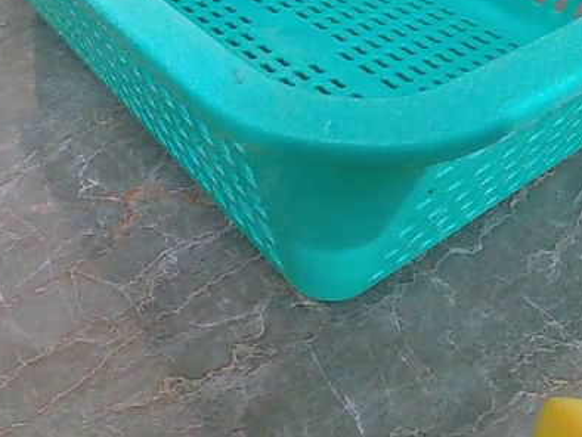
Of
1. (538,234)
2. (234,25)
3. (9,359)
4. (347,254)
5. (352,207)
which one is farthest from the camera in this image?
(234,25)

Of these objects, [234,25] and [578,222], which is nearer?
[578,222]

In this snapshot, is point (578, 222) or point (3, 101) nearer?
point (578, 222)

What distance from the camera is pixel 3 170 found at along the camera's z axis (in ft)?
0.77

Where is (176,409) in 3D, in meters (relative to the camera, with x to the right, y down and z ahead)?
(-0.034, 0.056, 0.167)

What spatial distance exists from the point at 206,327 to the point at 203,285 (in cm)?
1.6

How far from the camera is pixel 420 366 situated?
178 millimetres

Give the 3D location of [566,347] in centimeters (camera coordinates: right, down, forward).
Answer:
(8.4, 3.9, 18.4)

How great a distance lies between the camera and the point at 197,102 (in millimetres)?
98

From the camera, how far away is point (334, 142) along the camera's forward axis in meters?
0.09

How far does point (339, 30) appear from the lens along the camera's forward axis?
0.991ft

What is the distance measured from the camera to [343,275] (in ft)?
0.55

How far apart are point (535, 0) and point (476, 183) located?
17.0 cm

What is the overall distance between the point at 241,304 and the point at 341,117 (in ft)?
0.37

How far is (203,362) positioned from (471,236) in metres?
0.10

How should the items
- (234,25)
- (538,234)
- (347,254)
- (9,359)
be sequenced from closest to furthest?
(347,254), (9,359), (538,234), (234,25)

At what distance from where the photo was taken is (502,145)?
5.87 inches

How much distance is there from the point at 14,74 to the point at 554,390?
0.27 m

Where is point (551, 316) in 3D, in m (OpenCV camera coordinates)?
(0.083, 0.031, 0.191)

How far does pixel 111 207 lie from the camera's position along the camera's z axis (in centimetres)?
22.1

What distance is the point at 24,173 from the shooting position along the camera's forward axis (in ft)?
0.77

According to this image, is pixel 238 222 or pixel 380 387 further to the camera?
pixel 238 222

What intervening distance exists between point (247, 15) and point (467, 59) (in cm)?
11.8
